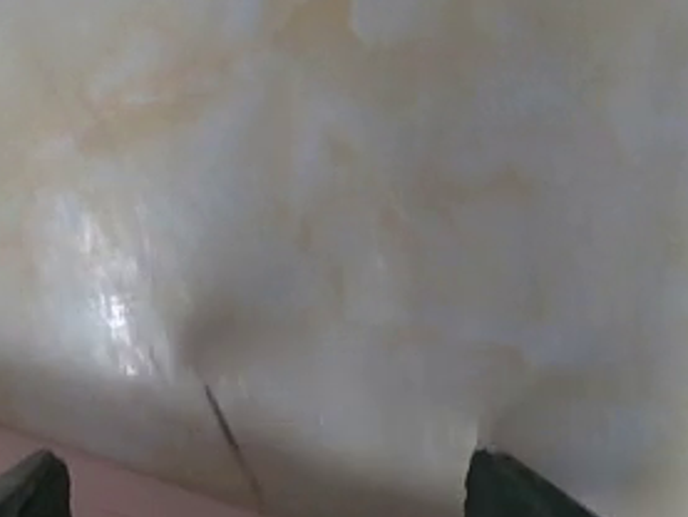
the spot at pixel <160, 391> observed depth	0.160 meters
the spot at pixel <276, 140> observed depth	0.140 meters
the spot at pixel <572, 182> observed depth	0.132 meters
